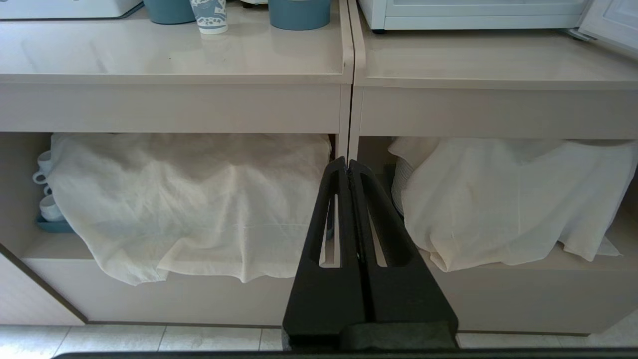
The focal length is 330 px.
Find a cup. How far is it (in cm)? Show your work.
Position in the image: (211, 26)
Endpoints: (195, 17), (225, 15)
Size in the image = √((225 − 195)² + (17 − 15)²) = 30 px
True size ≈ 5.2 cm
Depth = focal length × true size / size in the image = 330 × 5.2 / 30 = 57.2 cm
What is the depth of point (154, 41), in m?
0.554
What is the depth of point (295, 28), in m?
0.586
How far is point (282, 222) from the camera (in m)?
0.781
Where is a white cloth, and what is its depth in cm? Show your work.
Position in the image: (504, 196)
Endpoints: (402, 204), (617, 206)
Size in the image = √((617 − 402)² + (206 − 204)²) = 215 px
True size ≈ 46.8 cm
Depth = focal length × true size / size in the image = 330 × 46.8 / 215 = 71.8 cm
